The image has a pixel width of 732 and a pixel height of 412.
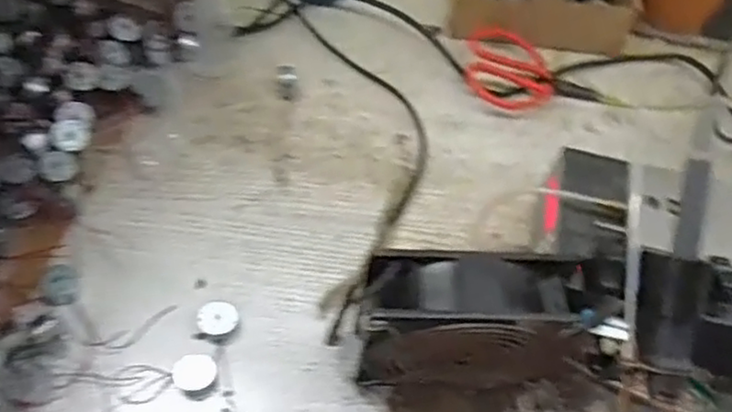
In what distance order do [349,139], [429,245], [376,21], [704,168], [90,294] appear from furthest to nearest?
[376,21]
[349,139]
[429,245]
[90,294]
[704,168]

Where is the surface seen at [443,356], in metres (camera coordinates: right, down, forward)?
(0.046, 0.089, 0.398)

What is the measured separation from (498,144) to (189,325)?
0.28 meters

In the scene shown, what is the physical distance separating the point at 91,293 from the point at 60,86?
170 mm

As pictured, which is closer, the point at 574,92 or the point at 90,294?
the point at 90,294

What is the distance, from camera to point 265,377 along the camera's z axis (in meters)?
0.44

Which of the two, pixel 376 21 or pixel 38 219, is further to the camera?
pixel 376 21

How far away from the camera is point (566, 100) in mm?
581

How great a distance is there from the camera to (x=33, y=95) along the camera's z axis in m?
0.50

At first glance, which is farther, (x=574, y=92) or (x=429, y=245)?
(x=574, y=92)

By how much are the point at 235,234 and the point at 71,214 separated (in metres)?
0.11

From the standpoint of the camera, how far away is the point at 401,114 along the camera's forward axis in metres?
0.56

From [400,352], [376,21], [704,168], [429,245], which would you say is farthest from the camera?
[376,21]

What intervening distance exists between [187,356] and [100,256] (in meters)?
0.10

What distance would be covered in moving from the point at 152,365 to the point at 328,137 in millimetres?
220

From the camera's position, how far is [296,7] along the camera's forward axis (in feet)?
1.96

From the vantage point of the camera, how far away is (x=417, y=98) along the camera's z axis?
1.864 feet

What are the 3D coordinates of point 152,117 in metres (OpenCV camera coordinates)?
(-0.166, -0.069, 0.527)

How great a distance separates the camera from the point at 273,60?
1.881 feet

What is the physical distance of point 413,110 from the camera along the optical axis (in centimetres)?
55.5

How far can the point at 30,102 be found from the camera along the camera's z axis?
0.50m

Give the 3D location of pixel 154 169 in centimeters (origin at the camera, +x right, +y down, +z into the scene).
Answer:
(-16.0, -2.7, 51.3)

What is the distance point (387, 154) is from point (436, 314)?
0.21 metres
